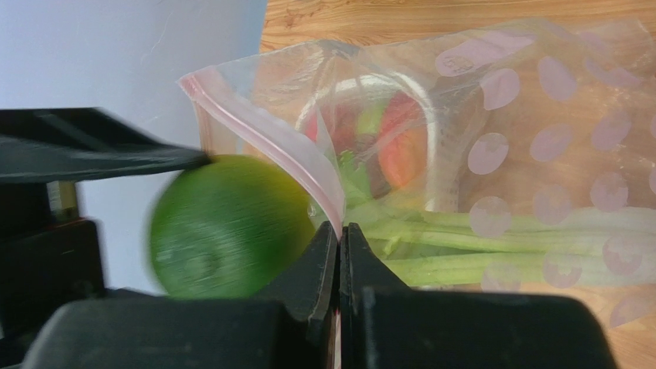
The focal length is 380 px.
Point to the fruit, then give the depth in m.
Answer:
(228, 240), 0.148 m

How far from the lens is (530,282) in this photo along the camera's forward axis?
0.266 meters

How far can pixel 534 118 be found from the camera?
0.973 feet

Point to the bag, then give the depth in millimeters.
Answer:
(585, 151), 292 millimeters

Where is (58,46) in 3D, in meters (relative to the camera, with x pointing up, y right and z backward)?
(0.238, -0.463, -0.656)

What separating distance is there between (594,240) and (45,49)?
0.819m

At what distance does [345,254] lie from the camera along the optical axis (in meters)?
0.107

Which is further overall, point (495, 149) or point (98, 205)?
point (98, 205)

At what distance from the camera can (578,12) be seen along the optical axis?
0.338 m

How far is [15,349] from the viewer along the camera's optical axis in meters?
0.153

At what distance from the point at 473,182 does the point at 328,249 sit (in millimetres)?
186

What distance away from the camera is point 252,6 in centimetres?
80.7

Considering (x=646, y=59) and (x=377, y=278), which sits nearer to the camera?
(x=377, y=278)

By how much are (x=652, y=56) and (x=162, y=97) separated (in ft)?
2.532

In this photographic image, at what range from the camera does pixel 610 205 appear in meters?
0.278

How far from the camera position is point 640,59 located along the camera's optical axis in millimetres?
300

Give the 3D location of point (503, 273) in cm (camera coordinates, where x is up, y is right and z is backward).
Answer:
(-6.2, 12.2, -25.9)

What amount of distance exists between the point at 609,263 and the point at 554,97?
13.6cm

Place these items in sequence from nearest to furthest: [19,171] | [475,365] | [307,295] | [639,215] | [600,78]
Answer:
[475,365] < [307,295] < [19,171] < [639,215] < [600,78]

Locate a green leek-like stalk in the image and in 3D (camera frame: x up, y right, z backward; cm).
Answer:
[513, 240], at (-4.0, 13.3, -26.5)
